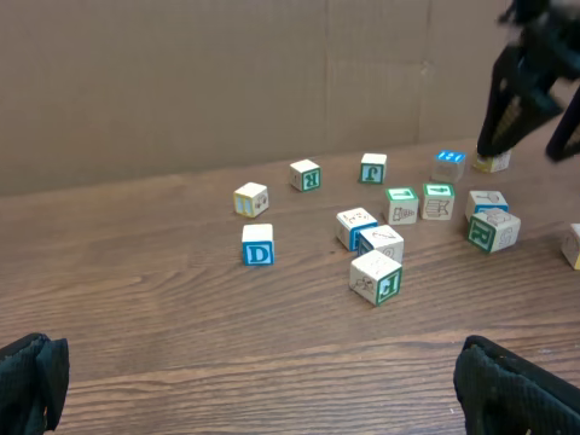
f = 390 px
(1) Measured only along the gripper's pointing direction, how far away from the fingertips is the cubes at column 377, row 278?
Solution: 192 millimeters.
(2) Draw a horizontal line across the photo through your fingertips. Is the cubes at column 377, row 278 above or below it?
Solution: Above.
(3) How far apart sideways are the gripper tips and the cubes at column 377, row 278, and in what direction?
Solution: 106 millimeters to the right.
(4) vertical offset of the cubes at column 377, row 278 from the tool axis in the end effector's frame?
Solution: 111 millimeters down.
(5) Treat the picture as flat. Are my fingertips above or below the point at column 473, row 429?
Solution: Above.
